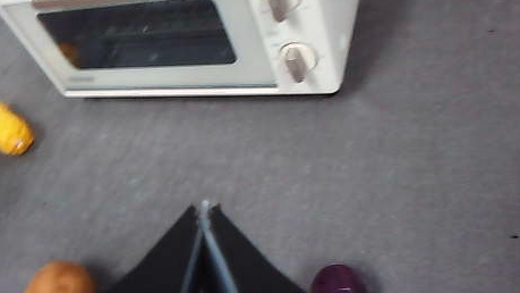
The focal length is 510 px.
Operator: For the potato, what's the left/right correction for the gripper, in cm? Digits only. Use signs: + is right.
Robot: -12.6
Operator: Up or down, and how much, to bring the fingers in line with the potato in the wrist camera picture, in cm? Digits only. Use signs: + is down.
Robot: 21.8
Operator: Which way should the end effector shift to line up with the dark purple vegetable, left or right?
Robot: right
